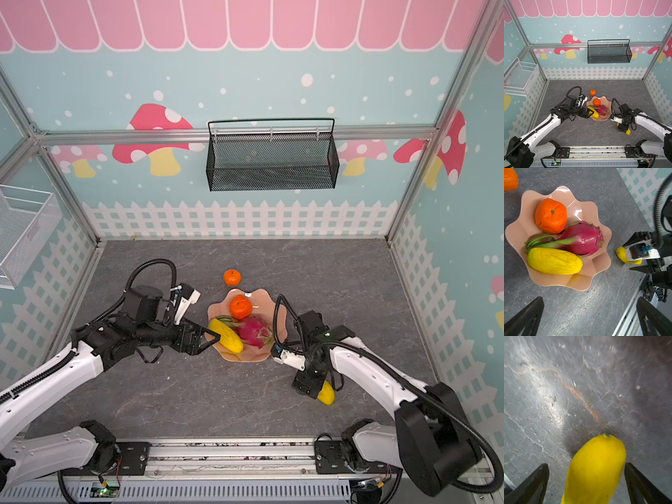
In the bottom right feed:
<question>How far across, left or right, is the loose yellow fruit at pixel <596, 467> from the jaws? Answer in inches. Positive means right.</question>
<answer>+0.4</answer>
